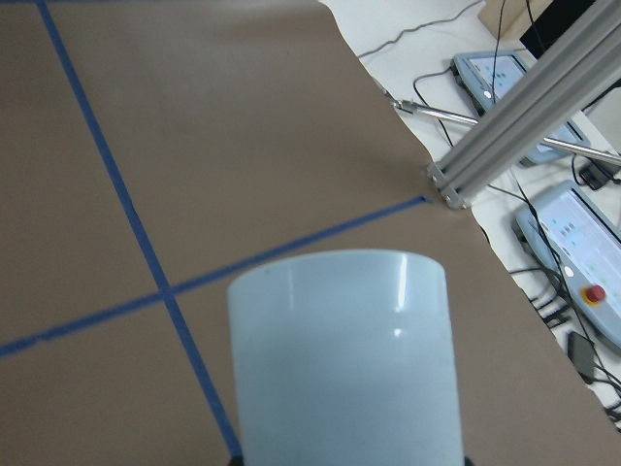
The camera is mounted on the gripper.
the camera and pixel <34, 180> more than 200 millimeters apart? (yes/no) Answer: Yes.
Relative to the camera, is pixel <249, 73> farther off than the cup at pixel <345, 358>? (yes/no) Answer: Yes.
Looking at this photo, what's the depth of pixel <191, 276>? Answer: 42.4 centimeters.
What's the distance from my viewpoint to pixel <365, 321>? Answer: 15.6 centimeters.
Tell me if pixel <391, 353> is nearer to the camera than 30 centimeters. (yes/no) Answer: Yes.
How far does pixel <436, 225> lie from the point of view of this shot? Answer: 57.2 centimeters.
